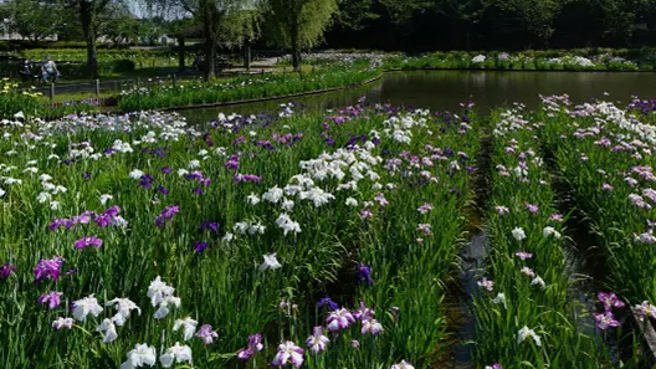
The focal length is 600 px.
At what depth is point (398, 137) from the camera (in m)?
8.69

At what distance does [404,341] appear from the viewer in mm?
3715

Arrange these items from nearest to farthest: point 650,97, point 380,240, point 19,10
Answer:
point 380,240
point 650,97
point 19,10

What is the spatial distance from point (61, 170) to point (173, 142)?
1851 millimetres

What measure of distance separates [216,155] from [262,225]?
340 cm

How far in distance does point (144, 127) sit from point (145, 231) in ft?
17.9

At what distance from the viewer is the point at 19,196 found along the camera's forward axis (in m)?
7.05

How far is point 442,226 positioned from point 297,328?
2.11 metres

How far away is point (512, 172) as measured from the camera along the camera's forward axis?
710cm

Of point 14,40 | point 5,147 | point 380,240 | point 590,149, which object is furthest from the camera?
point 14,40

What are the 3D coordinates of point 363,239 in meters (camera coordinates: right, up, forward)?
(0.37, -0.48, 5.48)

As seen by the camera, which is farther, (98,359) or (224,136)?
(224,136)

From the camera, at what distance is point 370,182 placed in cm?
637

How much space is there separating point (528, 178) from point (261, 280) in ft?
11.8

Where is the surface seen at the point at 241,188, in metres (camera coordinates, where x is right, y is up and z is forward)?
(-0.81, -0.02, 6.56)

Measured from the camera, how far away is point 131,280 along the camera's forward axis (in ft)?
14.5

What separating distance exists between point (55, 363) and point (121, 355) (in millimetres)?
320

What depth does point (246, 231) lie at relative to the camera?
4.71 metres

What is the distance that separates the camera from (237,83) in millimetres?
22677

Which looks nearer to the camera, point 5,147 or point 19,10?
point 5,147

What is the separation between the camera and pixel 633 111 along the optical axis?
38.8 feet

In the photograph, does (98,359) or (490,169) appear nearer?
(98,359)

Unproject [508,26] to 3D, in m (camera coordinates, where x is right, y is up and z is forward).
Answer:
(16.22, 14.11, 50.75)
